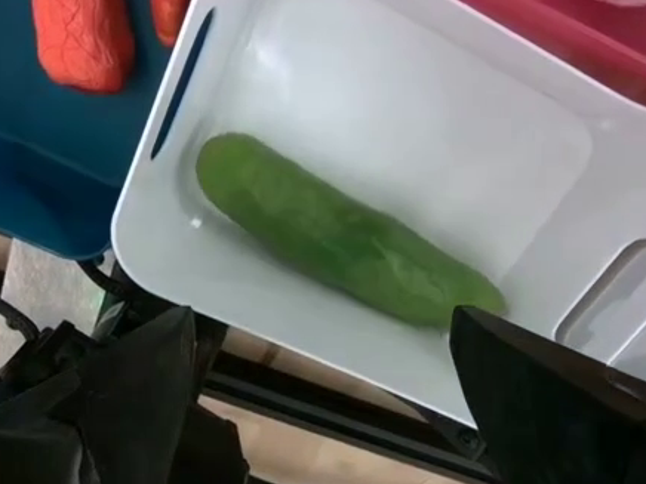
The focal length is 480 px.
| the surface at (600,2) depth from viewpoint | 21.9 cm |
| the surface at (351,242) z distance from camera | 21.4 cm |
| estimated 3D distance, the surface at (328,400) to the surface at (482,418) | 20.7 cm |
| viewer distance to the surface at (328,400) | 29.0 cm |
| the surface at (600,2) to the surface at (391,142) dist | 10.5 cm |
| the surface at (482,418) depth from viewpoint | 9.5 cm |
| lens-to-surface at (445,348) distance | 24.5 cm |
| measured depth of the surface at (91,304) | 23.9 cm |
